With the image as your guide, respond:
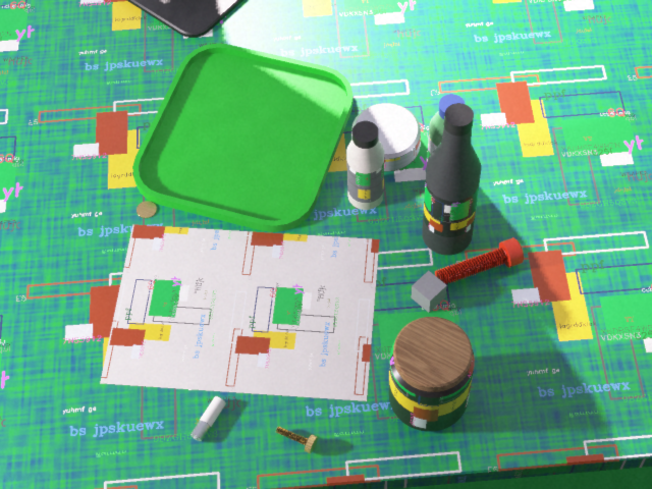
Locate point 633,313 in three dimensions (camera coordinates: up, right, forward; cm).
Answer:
(-7.9, 35.2, 137.3)

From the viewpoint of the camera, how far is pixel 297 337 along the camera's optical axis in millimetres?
1370

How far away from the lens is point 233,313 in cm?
138.9

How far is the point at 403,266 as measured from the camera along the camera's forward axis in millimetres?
1415

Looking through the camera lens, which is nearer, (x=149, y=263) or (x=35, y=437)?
(x=35, y=437)

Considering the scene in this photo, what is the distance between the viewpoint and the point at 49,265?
4.696 ft

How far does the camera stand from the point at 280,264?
1422mm

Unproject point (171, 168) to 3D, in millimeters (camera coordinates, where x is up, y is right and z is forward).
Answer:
(94, -191, 1496)

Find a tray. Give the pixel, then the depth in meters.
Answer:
(245, 138), 1.517 meters

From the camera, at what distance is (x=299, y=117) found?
5.024ft

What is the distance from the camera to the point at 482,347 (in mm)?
1356

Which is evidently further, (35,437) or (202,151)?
(202,151)

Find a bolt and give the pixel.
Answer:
[300,439]

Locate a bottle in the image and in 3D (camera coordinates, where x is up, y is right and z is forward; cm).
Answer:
[451,185], at (6.3, 13.6, 130.1)

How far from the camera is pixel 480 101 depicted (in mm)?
1540

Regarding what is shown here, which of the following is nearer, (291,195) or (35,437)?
(35,437)

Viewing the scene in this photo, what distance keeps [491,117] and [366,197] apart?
213 millimetres

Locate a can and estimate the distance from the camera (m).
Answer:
[394,133], 1.473 m

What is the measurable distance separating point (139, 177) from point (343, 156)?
25.3 cm

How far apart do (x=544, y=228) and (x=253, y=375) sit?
0.390 m

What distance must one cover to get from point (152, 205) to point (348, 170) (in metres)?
0.248
